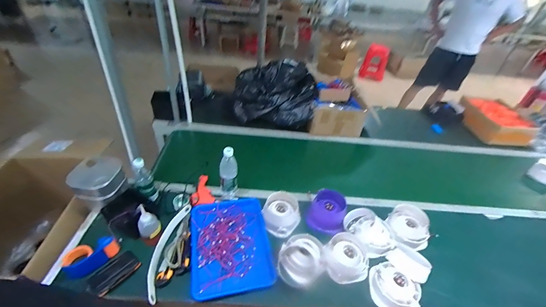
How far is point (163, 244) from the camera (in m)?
0.812
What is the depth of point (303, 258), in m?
0.799
